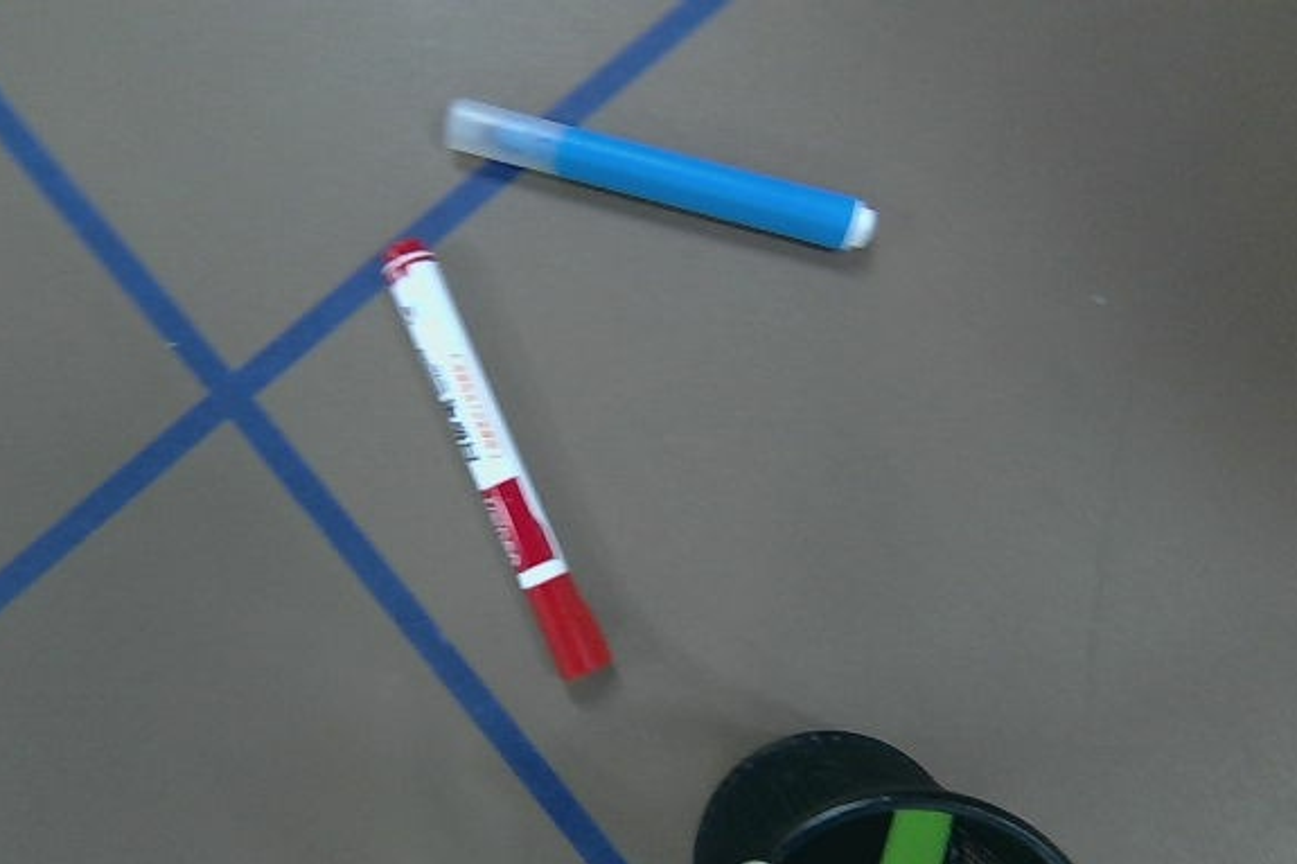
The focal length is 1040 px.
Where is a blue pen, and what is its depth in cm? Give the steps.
Position in the image: (713, 190)
Endpoints: (447, 123), (874, 230)
Span in pixels = √((874 − 447)² + (230 − 123)²) = 440 px
Real span ≈ 13.5 cm
Distance from the camera = focal length × real span / span in pixels = 1040 × 13.5 / 440 = 31.9 cm
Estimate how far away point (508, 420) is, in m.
0.33
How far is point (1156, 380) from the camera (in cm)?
32.2
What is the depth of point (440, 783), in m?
0.33
